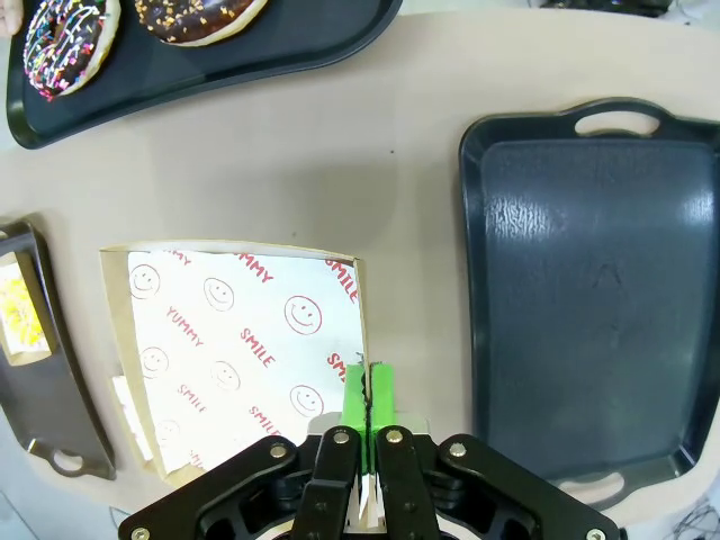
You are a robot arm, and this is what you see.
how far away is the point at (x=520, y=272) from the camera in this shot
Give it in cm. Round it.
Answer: It's 33 centimeters away.
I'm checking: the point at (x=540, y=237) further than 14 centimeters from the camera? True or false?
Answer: True
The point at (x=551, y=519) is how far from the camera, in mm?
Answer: 68 millimeters or so.
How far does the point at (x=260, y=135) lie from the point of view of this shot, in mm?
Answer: 338 millimeters, roughly.
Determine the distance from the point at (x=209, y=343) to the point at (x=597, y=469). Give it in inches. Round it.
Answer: Estimated: 17 inches.
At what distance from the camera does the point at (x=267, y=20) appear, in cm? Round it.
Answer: 30 centimeters.
